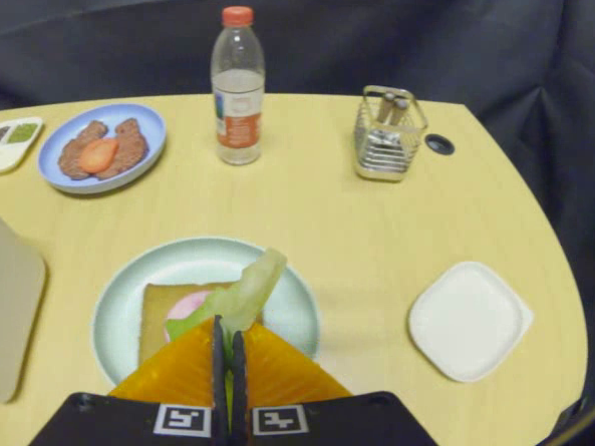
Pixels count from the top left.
[INFO] the plate at (118, 315) z-depth: 263 millimetres
[INFO] which farther the point at (412, 279) vs the point at (499, 193): the point at (499, 193)
[INFO] the point at (48, 144) depth estimate: 375 millimetres
[INFO] the point at (81, 0) distance from viewpoint: 388 millimetres
[INFO] depth offset the point at (458, 95) relative to the point at (199, 111): 224 millimetres
[INFO] 3D dist the plate at (118, 315) to the point at (199, 111): 411 millimetres
